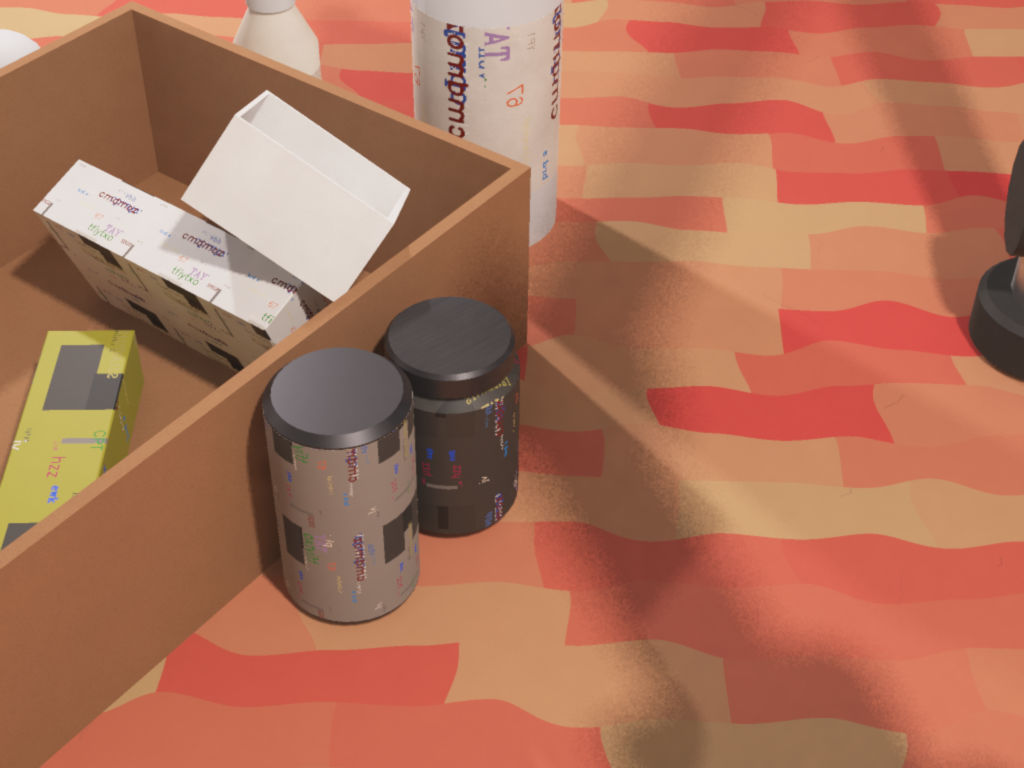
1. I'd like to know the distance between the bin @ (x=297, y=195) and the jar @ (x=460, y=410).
13.4 cm
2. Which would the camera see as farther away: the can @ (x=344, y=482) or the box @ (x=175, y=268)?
The box
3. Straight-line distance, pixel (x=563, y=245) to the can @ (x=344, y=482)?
33.9 cm
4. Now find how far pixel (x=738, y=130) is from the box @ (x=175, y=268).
43.9 cm
